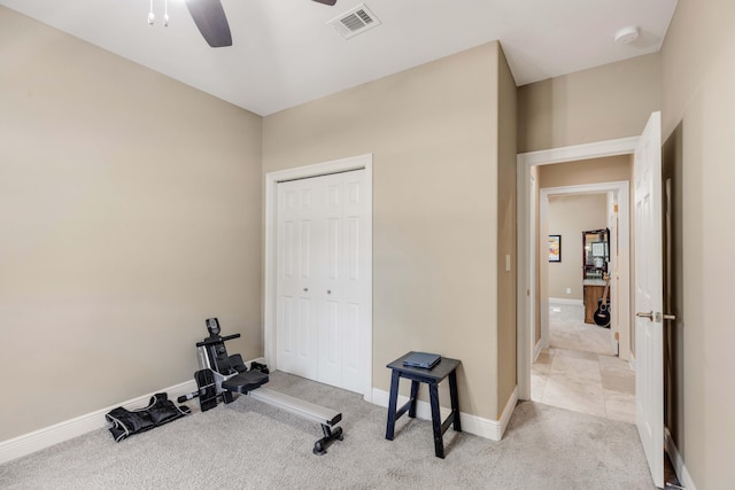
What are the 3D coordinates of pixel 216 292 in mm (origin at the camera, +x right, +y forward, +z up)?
(-1479, 3334, -461)

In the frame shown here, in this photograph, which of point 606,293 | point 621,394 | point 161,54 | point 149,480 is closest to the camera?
point 149,480

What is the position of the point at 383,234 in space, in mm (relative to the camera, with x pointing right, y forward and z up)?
(133, 2920, 89)

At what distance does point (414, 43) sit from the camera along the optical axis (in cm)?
246

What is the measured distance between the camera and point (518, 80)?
9.68ft

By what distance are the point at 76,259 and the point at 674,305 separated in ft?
13.1

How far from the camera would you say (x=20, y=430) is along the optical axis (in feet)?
7.10

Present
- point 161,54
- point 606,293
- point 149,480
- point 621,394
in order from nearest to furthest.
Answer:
point 149,480 < point 161,54 < point 621,394 < point 606,293

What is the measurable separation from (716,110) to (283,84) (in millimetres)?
2929

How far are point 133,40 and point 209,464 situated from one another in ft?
9.64

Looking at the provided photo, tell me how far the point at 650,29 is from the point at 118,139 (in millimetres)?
3873

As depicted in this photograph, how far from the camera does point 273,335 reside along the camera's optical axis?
147 inches

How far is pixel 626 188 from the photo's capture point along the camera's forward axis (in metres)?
3.87

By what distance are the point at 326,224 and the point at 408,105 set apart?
52.1 inches

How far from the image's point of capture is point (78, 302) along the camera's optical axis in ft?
7.94

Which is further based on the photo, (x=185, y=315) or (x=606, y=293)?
(x=606, y=293)

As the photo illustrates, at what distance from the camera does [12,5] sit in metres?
2.11

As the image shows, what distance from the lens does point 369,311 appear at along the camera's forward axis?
297 centimetres

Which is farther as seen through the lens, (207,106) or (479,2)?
(207,106)

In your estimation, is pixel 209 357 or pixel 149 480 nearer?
pixel 149 480

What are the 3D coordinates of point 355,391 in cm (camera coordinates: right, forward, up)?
(-11, 313, -135)

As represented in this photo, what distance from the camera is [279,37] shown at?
2408 millimetres

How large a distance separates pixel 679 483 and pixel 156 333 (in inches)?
145
